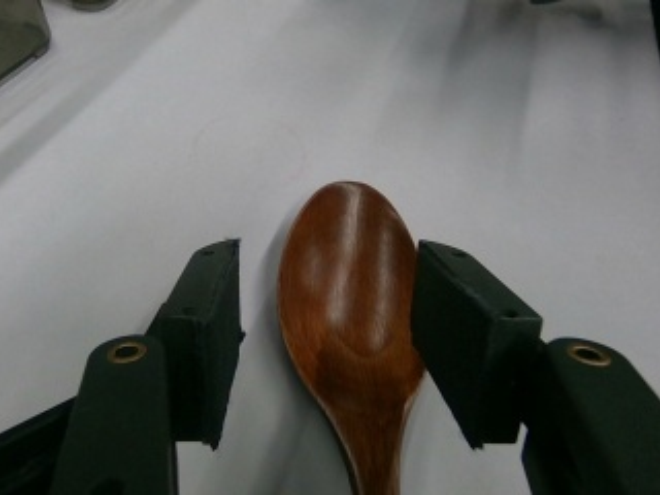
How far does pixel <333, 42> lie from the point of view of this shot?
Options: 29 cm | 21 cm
21 cm
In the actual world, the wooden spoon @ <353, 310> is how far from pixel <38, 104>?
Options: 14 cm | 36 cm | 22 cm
14 cm
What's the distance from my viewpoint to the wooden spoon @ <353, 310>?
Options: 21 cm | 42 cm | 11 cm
11 cm
